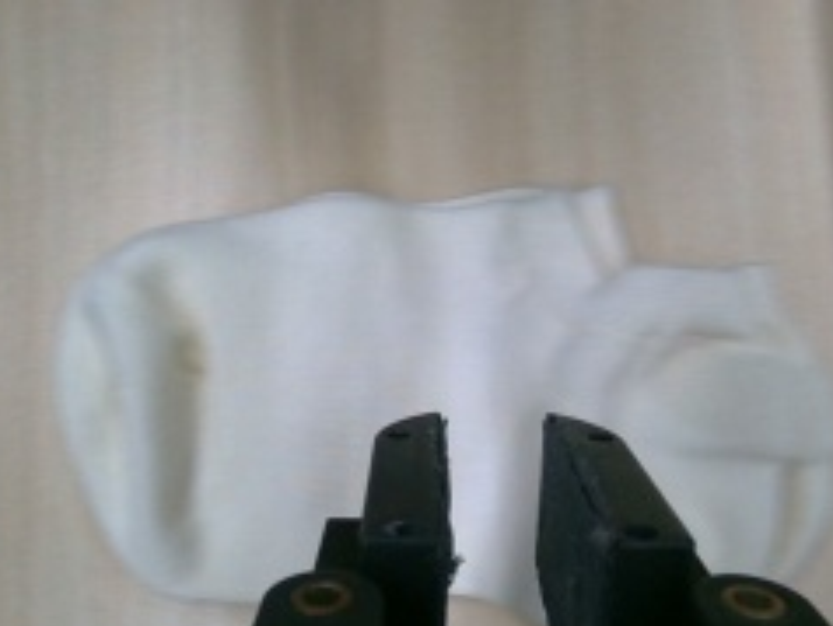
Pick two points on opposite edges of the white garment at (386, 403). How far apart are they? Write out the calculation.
Real span ~ 17.1 cm
Edge pixels: (61, 403), (831, 403)
Span in the image = 831 - 61 = 770 px
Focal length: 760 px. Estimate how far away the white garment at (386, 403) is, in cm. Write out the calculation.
Distance = focal length * real span / span in the image = 760 * 17.1 / 770 = 16.9 cm
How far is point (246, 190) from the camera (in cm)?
17.7
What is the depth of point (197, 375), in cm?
17.2
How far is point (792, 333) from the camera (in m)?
0.166
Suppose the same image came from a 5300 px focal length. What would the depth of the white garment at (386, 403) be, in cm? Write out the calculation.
Distance = focal length * real span / span in the image = 5300 * 17.1 / 770 = 117.7 cm
